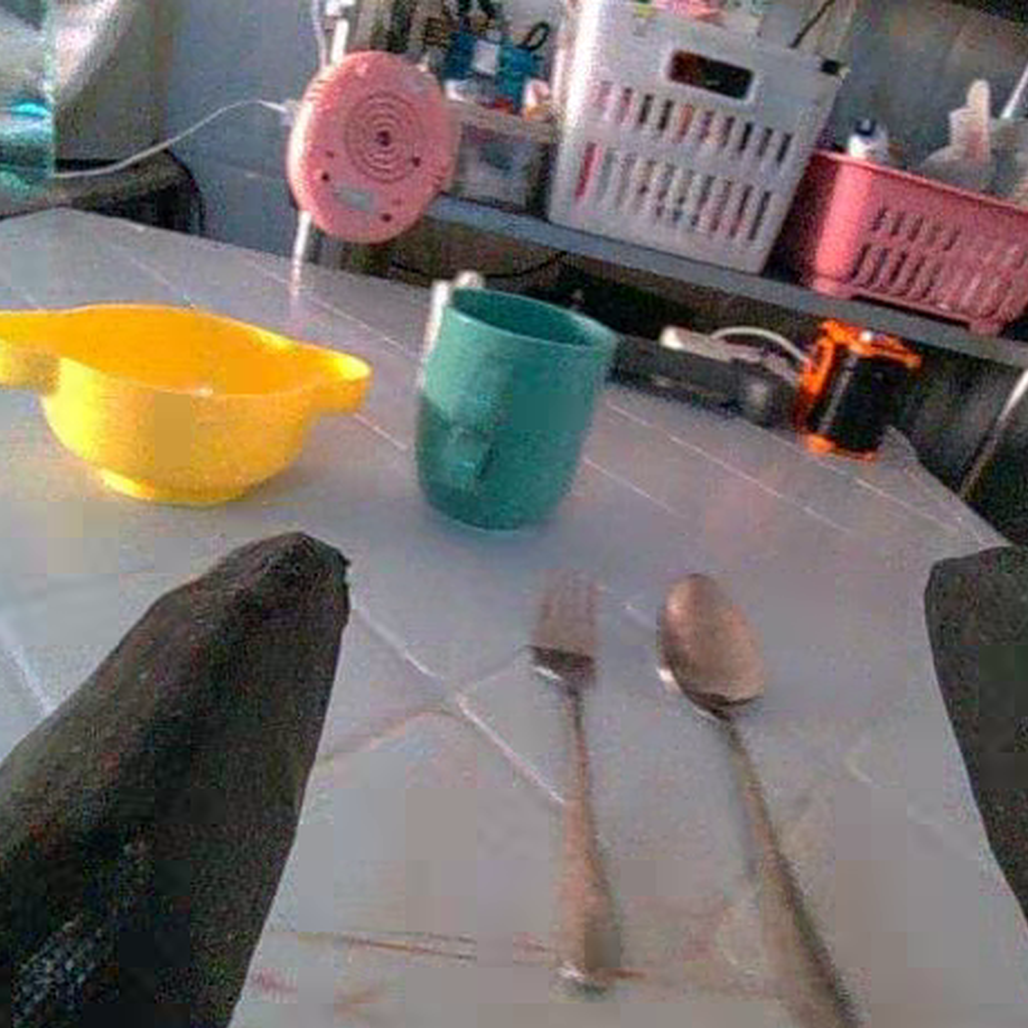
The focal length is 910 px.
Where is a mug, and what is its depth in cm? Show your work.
Pixel: (516, 368)
Opposite edges: (422, 386), (582, 437)
Size in pixels = √((582 - 422)² + (437 - 386)²) = 168 px
Physical size ≈ 7.0 cm
Depth = focal length · physical size / size in pixels = 910 · 7.0 / 168 = 37.9 cm
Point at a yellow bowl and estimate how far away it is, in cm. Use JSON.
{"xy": [187, 404], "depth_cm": 31.1}
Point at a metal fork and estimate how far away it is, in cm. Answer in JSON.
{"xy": [565, 632], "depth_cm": 33.9}
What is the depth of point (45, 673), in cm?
25.2
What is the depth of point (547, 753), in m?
0.275
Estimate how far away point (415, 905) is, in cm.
21.3
